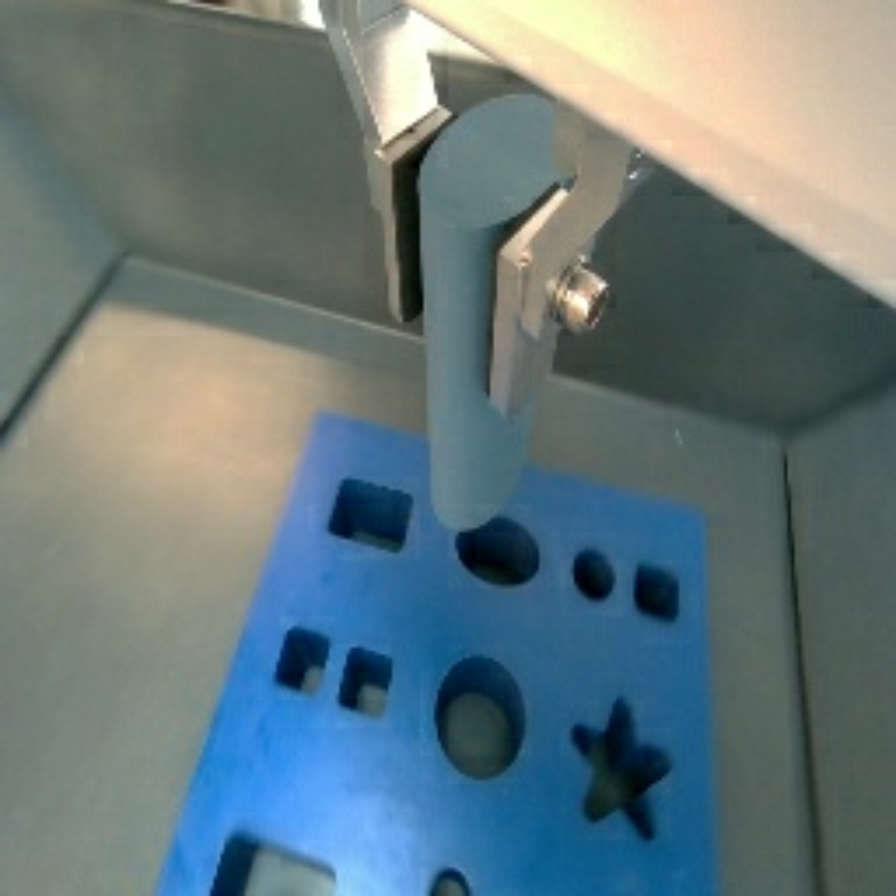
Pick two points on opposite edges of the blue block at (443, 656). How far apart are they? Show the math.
True span ≈ 23.2 cm
Opposite edges: (236, 656), (705, 656)
Span in the image = 705 - 236 = 469 px
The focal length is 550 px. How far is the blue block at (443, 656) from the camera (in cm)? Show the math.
Depth = focal length × true span / span in the image = 550 × 23.2 / 469 = 27.2 cm
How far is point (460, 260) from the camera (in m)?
0.12
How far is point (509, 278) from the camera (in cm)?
11.2
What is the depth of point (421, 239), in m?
0.13
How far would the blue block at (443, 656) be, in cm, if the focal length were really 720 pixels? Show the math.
Depth = focal length × true span / span in the image = 720 × 23.2 / 469 = 35.6 cm
